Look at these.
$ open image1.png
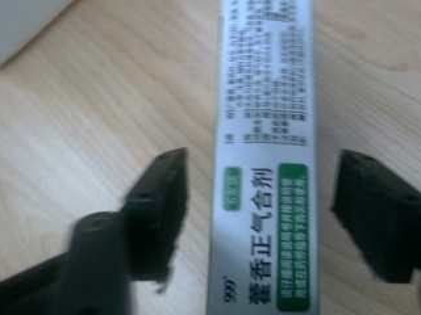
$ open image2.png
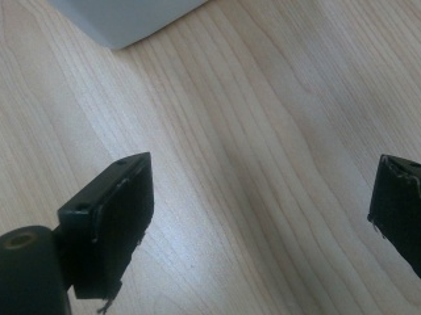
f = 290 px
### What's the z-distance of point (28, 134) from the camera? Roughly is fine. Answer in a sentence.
The range from the camera to point (28, 134) is 0.17 meters.

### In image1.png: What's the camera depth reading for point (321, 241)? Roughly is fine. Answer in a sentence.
The scene depth at point (321, 241) is 0.15 meters.

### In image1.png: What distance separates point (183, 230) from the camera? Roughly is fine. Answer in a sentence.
Point (183, 230) is at a depth of 0.16 meters.

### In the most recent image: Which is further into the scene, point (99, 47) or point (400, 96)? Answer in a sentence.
Between point (99, 47) and point (400, 96), the object deeper in the scene is point (99, 47).

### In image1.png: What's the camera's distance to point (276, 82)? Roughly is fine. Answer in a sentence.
The distance from the camera to point (276, 82) is 0.08 meters.

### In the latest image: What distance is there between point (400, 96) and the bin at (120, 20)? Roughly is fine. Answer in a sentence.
A straight line from point (400, 96) to the bin at (120, 20) would be 0.15 meters long.

